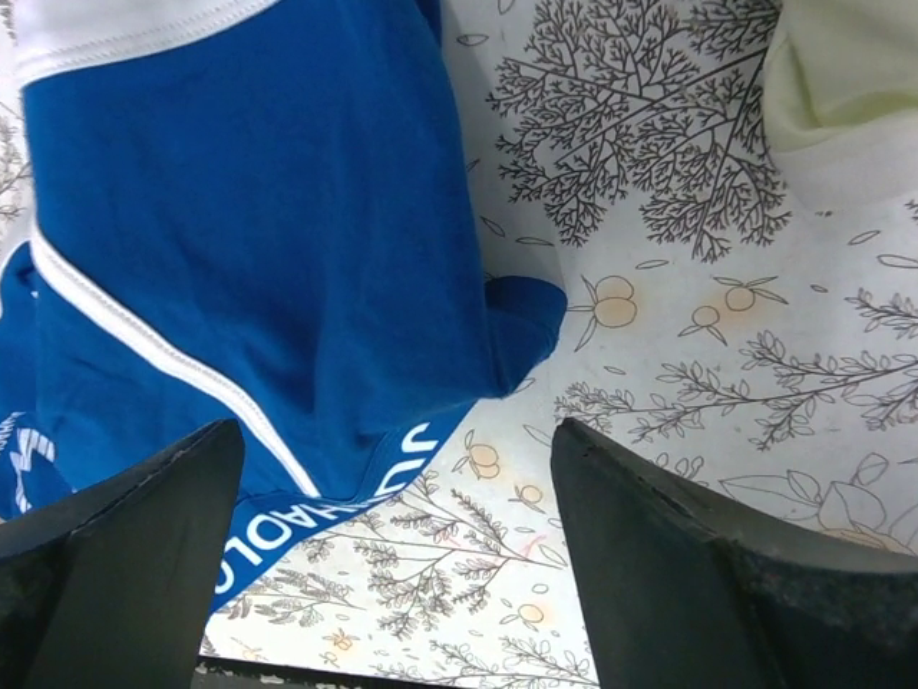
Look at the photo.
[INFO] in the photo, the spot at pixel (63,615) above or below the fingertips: Below
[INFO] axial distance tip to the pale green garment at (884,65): 26 mm
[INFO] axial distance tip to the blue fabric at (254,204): 53 mm
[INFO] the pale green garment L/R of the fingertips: Right
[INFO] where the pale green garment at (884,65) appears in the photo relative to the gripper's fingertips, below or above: Above
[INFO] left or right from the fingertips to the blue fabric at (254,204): Left
